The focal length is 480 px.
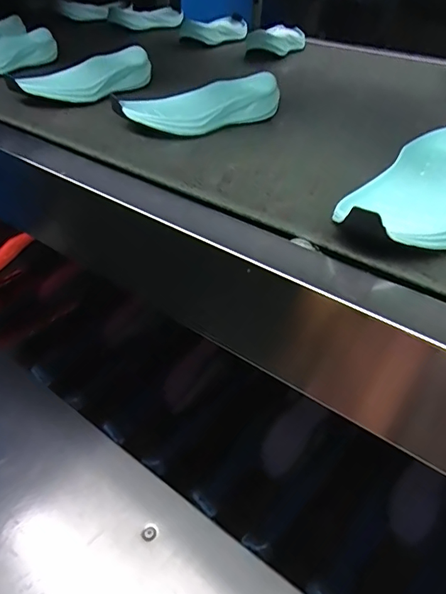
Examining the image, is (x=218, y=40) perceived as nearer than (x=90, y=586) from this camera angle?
No

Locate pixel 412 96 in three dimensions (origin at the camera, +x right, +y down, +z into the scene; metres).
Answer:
(0.275, -0.292, 0.693)

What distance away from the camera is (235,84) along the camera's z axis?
578 mm

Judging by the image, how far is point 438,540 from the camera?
0.625 meters

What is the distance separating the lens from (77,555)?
57.0 cm

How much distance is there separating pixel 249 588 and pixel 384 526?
216mm

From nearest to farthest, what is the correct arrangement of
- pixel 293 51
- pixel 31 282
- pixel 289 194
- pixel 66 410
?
pixel 289 194 < pixel 66 410 < pixel 293 51 < pixel 31 282

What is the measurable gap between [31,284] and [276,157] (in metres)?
0.738

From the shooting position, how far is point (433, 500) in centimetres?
64.6

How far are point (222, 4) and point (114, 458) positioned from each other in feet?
3.932

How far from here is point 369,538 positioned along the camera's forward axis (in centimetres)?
63.9

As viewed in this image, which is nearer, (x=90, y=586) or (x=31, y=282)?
(x=90, y=586)

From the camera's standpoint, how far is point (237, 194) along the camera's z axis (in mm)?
417

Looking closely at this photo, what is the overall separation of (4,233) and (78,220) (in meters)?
0.221

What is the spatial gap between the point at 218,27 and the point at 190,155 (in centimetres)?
59.0

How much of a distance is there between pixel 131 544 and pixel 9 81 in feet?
1.914

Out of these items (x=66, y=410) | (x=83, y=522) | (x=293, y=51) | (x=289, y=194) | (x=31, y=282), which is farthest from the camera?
(x=31, y=282)

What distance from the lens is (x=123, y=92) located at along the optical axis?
0.654 m

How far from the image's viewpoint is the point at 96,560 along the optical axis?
1.865 feet

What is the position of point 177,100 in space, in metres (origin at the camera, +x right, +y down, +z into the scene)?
(-0.054, -0.232, 0.562)

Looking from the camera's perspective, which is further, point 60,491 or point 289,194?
point 60,491

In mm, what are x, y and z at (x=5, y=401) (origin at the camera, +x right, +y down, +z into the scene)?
(-373, 180, 818)

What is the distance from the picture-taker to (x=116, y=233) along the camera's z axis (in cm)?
102.8
